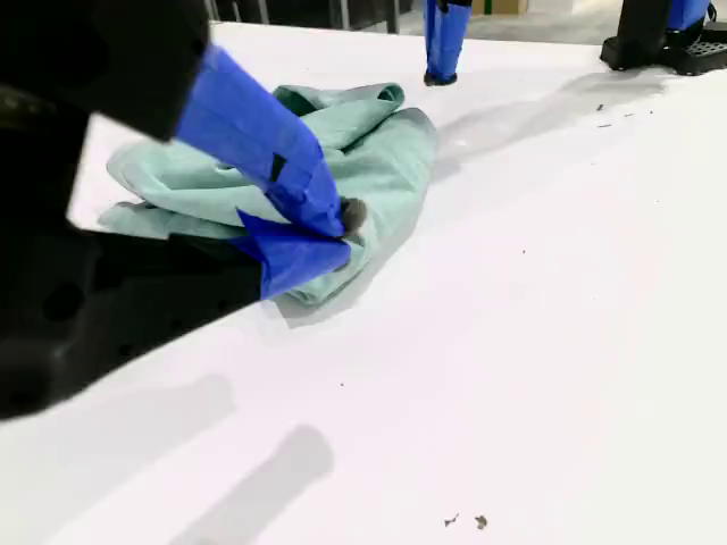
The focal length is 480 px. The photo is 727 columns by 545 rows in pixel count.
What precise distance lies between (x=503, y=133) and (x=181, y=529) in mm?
272

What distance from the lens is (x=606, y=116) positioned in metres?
0.32

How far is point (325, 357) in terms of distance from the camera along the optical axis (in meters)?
0.15

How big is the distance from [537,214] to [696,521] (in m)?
0.14

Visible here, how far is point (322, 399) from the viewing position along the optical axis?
14.1cm

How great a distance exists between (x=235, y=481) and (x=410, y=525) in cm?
4.4

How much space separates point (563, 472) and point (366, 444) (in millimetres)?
49

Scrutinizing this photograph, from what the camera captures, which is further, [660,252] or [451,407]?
[660,252]

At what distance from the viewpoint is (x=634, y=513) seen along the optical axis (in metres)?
0.11

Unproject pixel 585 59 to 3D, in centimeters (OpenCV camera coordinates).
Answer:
(16.9, -19.4, 43.1)

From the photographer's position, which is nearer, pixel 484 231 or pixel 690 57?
pixel 484 231

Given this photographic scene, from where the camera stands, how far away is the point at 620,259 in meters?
0.19

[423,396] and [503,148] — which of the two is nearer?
[423,396]

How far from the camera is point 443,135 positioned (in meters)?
0.31

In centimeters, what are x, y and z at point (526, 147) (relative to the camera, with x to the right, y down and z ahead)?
(7.9, -7.4, 28.4)

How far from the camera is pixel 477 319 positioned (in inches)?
6.50

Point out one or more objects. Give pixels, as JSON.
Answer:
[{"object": "tshirt", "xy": [364, 148]}]

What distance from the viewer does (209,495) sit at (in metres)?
0.12
